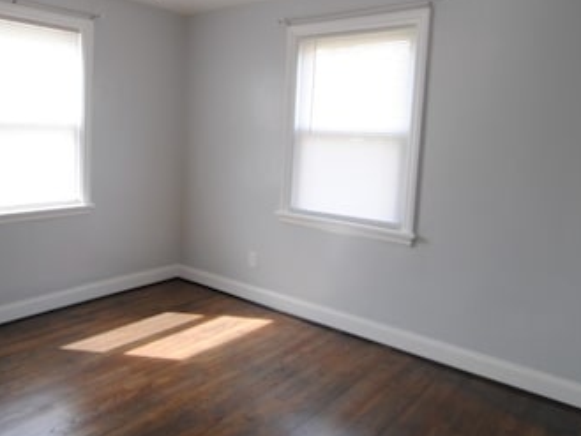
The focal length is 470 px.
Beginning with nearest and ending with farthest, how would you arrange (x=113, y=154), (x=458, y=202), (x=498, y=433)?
(x=498, y=433)
(x=458, y=202)
(x=113, y=154)

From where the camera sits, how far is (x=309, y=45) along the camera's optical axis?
11.6 ft

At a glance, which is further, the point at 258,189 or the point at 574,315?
the point at 258,189

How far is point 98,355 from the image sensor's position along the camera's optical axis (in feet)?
9.45

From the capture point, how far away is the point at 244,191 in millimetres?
4038

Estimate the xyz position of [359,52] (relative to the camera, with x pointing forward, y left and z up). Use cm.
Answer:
(336, -46, 118)

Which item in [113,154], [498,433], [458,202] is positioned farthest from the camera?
[113,154]

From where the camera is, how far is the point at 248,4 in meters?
3.74

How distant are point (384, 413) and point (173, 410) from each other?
108 centimetres

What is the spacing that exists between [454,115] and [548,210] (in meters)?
0.73

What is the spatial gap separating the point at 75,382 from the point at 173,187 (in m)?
2.14

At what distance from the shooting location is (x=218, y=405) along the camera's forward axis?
255 centimetres

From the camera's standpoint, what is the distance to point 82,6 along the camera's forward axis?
10.6ft

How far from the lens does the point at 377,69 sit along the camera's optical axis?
3316mm

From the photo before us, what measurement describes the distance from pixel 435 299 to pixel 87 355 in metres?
2.23

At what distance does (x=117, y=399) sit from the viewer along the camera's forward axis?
2465 mm

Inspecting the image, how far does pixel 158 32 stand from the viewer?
3869 millimetres

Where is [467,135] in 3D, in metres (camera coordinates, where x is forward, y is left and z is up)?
(3.06, -1.03, 0.52)

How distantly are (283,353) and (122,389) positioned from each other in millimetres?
1073

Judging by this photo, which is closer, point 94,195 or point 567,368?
point 567,368

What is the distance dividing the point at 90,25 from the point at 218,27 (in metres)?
1.11

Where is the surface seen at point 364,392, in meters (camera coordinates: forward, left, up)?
(2.87, -0.38, -0.95)
